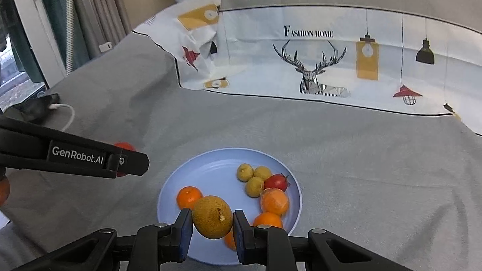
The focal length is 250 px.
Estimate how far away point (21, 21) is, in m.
0.723
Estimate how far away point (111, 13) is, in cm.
85.1
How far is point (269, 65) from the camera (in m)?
0.622
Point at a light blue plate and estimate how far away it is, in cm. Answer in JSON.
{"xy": [210, 171], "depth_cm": 39.3}
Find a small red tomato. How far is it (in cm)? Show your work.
Location: (279, 182)
Edge pixels: (265, 181), (287, 182)
Size in pixels = √((287 - 265)² + (182 - 181)²) = 22 px
True size ≈ 3.1 cm
Depth = focal length × true size / size in pixels = 250 × 3.1 / 22 = 35.2 cm
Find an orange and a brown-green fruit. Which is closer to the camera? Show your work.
Orange: pixel (188, 195), depth ≈ 33.5 cm
Brown-green fruit: pixel (212, 213), depth ≈ 12.3 cm
Comparison: 12.3 < 33.5
Closer: brown-green fruit
